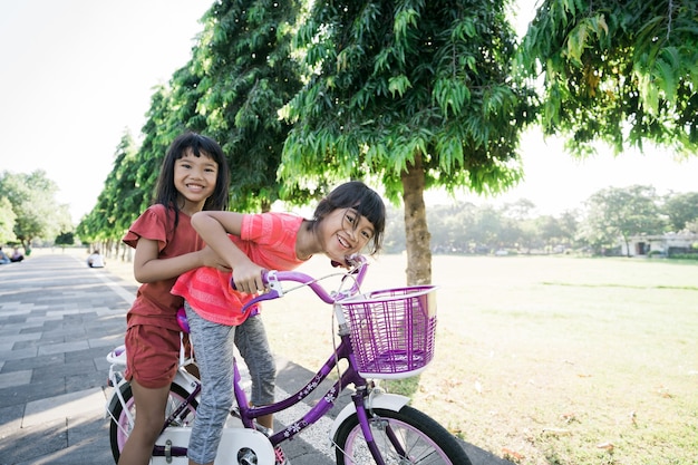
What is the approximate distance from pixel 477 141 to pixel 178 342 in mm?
3477

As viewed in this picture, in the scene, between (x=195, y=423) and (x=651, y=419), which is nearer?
(x=195, y=423)

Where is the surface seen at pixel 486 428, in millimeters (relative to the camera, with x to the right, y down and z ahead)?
(1056, 1504, 3111)

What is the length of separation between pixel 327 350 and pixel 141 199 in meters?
15.9

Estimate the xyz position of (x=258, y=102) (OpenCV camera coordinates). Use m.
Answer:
(-1.67, -2.40, 7.45)

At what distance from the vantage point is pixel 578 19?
255 cm

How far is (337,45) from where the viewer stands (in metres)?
4.80

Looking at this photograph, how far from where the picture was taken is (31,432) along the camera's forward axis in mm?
3107

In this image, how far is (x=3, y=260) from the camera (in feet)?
103

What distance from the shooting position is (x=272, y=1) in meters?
8.60

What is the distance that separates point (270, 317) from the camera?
8.23 metres

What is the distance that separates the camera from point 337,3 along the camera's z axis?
4.91 m

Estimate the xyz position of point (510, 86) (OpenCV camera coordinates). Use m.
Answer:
(1.65, -1.49, 4.15)

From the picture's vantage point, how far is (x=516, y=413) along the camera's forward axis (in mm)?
3402

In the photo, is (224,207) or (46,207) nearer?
(224,207)

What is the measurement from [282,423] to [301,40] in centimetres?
428

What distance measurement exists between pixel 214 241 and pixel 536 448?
8.51ft

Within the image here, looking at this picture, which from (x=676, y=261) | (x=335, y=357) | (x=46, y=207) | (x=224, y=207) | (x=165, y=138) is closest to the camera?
(x=335, y=357)

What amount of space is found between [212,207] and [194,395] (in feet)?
3.37

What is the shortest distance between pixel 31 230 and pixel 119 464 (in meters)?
80.5

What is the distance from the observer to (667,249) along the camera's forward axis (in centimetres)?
6178

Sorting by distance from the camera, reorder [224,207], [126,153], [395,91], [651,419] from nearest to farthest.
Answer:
[224,207] → [651,419] → [395,91] → [126,153]
